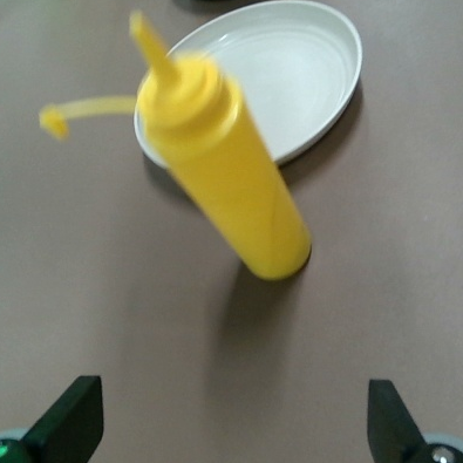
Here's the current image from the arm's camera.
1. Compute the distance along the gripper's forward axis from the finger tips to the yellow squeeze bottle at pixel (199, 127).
0.013 m or so.
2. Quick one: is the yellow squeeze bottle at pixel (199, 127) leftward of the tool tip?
yes
